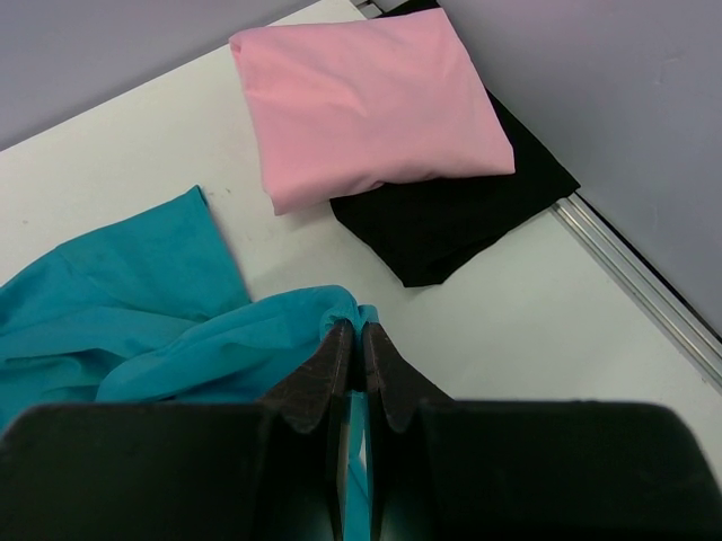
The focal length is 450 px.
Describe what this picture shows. A black gripper is at a crumpled teal cloth on a white surface, with a folded pink cloth lying on top of a folded black one near a grey wall.
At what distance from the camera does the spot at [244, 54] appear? Somewhere near 41 centimetres.
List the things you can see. Teal cloth, pink folded cloth, black folded cloth, white surface, black gripper
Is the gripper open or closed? The gripper looks closed, with its two fingers nearly together.
